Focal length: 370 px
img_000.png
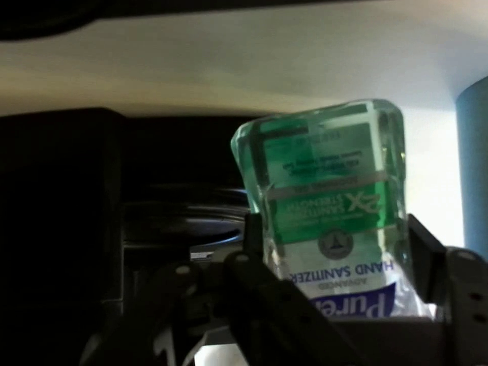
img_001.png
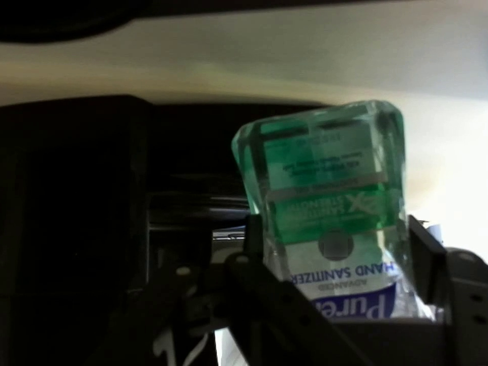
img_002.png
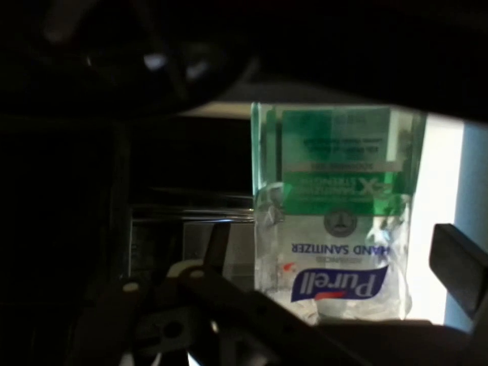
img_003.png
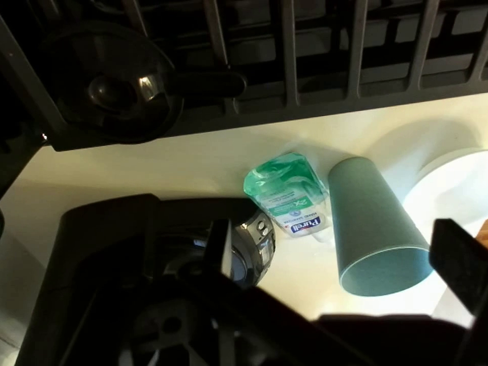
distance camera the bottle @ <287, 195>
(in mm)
381
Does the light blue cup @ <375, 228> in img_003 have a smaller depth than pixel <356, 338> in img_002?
No.
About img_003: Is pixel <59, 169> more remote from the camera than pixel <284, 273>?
No.
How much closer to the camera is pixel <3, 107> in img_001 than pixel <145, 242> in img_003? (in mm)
178
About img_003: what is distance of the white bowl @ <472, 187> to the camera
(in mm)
432
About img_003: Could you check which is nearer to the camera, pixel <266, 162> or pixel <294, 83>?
pixel <294, 83>
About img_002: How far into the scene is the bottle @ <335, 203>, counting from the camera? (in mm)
121
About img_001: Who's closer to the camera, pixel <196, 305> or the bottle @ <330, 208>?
pixel <196, 305>
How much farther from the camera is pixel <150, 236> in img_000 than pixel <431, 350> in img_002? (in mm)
217
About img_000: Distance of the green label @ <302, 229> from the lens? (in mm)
146
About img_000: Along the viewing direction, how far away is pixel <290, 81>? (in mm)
188
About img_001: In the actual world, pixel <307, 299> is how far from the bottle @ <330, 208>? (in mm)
54
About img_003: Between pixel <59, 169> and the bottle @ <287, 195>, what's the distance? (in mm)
236
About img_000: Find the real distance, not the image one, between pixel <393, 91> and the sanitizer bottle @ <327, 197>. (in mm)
93
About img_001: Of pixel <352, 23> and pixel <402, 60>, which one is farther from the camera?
pixel <402, 60>
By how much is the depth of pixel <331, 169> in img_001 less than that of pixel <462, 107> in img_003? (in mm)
217
